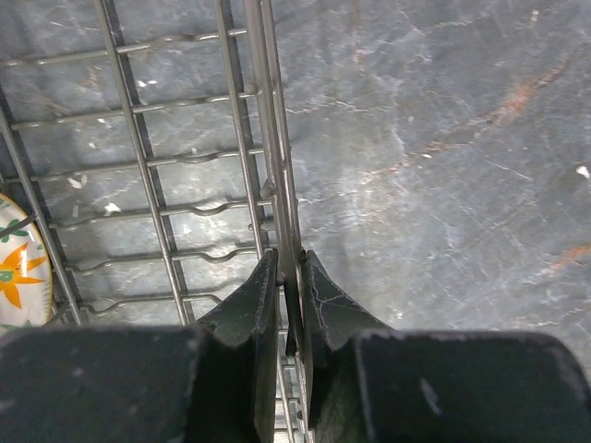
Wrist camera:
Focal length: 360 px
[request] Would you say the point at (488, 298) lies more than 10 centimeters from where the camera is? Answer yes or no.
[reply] yes
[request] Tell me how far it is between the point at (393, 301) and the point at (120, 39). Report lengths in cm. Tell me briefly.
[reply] Roughly 21.2 centimeters in a straight line.
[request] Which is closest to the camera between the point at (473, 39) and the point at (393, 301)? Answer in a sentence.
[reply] Pretty sure it's the point at (473, 39).
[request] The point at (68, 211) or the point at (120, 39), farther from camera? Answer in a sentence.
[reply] I think the point at (68, 211).
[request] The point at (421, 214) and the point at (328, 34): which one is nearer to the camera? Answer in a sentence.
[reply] I'd say the point at (328, 34).
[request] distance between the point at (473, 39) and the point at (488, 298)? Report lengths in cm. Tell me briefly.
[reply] Just about 14.9 centimeters.
